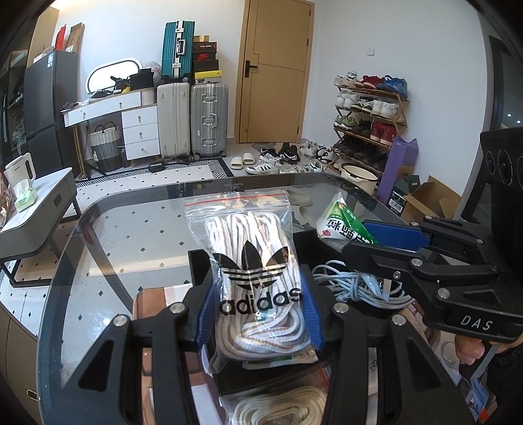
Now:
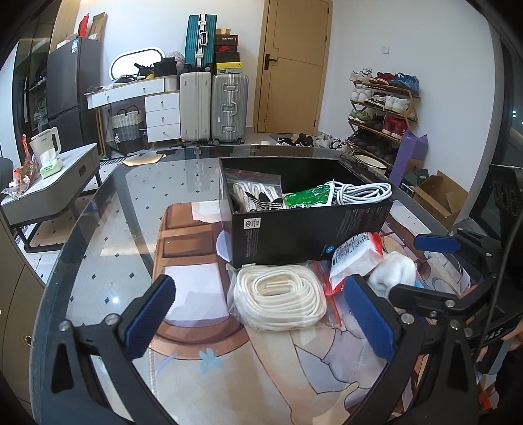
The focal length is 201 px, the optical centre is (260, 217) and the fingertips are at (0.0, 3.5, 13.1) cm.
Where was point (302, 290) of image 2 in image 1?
[306, 416]
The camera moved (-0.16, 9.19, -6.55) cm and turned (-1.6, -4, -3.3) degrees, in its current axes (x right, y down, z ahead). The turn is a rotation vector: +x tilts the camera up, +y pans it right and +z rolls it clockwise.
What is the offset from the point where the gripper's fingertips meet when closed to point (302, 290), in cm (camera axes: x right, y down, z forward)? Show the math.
In image 1: (306, 416)
Lens distortion: too large to triangulate
Depth by eye: about 16.1 cm
Right of the camera: about 3.5 cm
Down from the camera: about 6.2 cm
From the fingertips = (right, down, depth) - fingertips = (3.5, 6.2, 16.1) - (0.0, 3.5, 13.1) = (3.5, 2.7, 3.0) cm
Between the fingers? no
